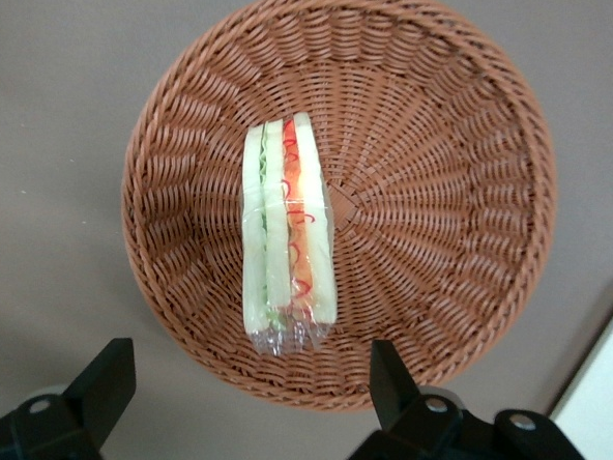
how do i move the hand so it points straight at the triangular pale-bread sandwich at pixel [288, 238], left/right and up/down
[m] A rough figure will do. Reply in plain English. I'd say 0.01 metres right and 0.03 metres up.
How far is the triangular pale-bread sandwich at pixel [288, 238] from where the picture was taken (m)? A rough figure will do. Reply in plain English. Roughly 0.23 metres.
